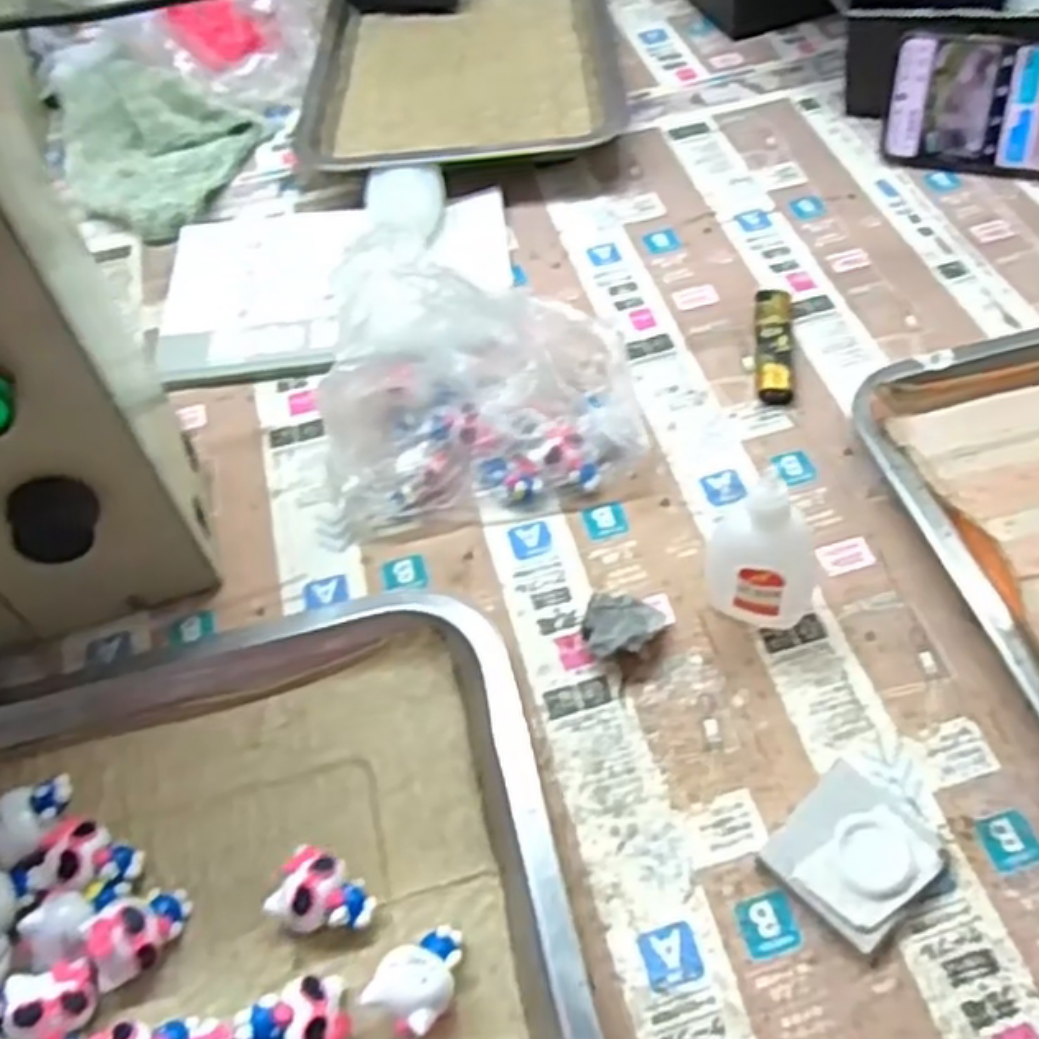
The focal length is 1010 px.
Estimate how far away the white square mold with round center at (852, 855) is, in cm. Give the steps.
Edge pixels: (921, 780), (810, 909)
True size ≈ 6.1 cm
Size in pixels = √((921 − 810)² + (909 − 780)²) = 170 px
Depth = focal length × true size ÷ size in pixels = 1010 × 6.1 ÷ 170 = 36.2 cm
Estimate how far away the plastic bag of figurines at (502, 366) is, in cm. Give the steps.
Edge pixels: (405, 167), (405, 534)
True size ≈ 17.2 cm
Size in pixels = 534 − 167 = 367 px
Depth = focal length × true size ÷ size in pixels = 1010 × 17.2 ÷ 367 = 47.3 cm
